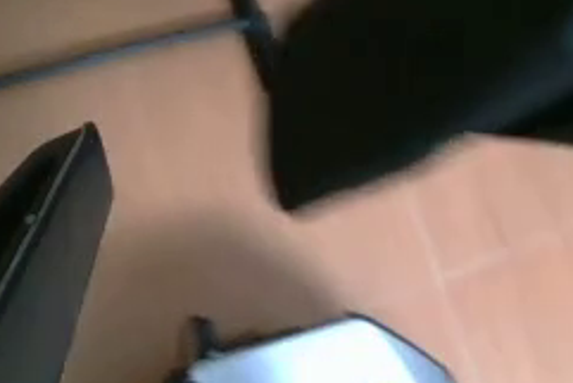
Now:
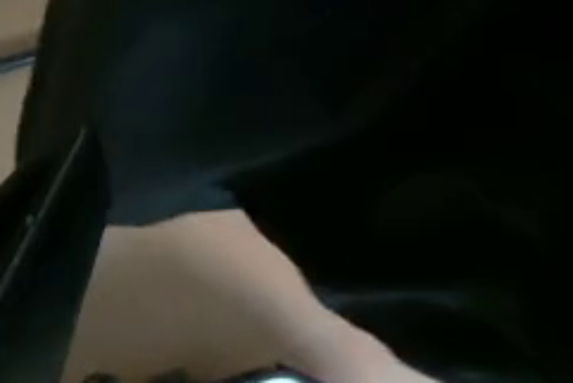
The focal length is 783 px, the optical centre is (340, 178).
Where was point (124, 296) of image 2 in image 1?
[194, 270]
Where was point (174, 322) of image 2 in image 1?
[238, 295]
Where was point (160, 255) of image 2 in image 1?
[225, 234]
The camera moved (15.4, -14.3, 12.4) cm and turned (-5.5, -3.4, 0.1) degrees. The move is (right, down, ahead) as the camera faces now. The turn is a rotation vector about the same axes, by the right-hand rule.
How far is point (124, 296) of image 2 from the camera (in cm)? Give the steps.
Same point in image 1: (194, 270)
Lens distortion: small
With the camera's turn undone = (194, 270) rotated by (5.5, 3.4, -0.1) degrees = (243, 194)
Disparity in x = 243 - 124 = 119 px
Pixels from centre = 243 - 340 = -97 px
Depth = (focal length × move right - pixels from centre × move ahead) / disparity = (783 × 15.4 - (-97) × 12.4) / 119 = (12058.2 - (-1202.8)) / 119 = 13261 / 119 = 111.4 cm
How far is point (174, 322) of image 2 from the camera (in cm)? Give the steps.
Same point in image 1: (238, 295)
Lens distortion: small
With the camera's turn undone = (238, 295) rotated by (5.5, 3.4, -0.1) degrees = (286, 219)
Disparity in x = 286 - 174 = 112 px
Pixels from centre = 286 - 340 = -54 px
Depth = (focal length × move right - pixels from centre × move ahead) / disparity = (783 × 15.4 - (-54) × 12.4) / 112 = (12058.2 - (-669.6)) / 112 = 12727.8 / 112 = 113.6 cm
